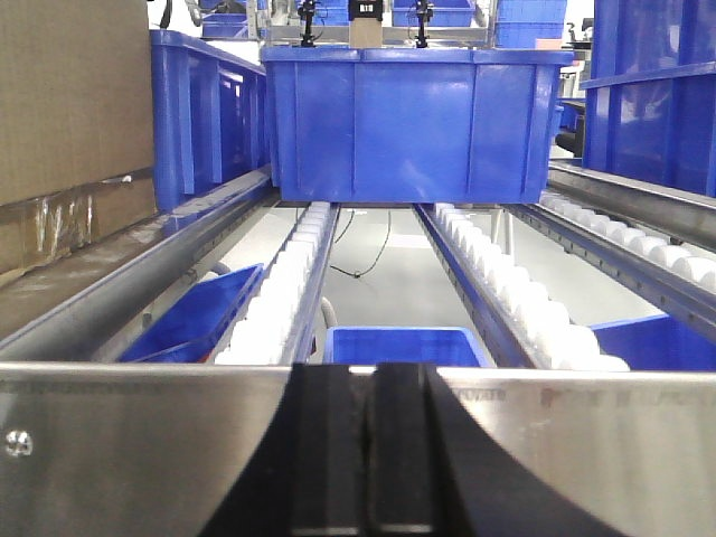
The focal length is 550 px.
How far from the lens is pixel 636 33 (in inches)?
30.54

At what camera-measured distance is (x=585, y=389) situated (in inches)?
7.14

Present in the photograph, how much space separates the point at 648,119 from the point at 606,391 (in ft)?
2.24

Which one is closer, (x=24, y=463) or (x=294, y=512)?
(x=294, y=512)

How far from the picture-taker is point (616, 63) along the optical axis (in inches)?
32.27

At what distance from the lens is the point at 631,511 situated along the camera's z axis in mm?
182

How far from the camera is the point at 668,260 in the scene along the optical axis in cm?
41.7

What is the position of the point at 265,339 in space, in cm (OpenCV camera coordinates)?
(-4.6, 4.5, 27.9)

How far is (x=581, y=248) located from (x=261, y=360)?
444 mm

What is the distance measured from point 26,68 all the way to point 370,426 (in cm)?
35.2

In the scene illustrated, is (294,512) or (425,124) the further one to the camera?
(425,124)

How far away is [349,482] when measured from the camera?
7.5 centimetres

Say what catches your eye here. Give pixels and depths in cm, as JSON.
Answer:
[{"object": "roller tracks", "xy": [285, 291], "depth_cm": 35.7}, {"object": "carton", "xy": [73, 124], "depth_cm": 38.7}, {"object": "steel lip", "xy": [135, 449], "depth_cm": 18.1}, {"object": "large blue bin", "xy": [414, 124], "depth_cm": 64.9}]

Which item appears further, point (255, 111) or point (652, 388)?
point (255, 111)

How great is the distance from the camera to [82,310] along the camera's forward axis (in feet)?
0.97

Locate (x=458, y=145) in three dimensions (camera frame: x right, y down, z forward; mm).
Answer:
(120, -124, 656)

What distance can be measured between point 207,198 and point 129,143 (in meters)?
0.14

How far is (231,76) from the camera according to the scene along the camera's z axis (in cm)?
70.4
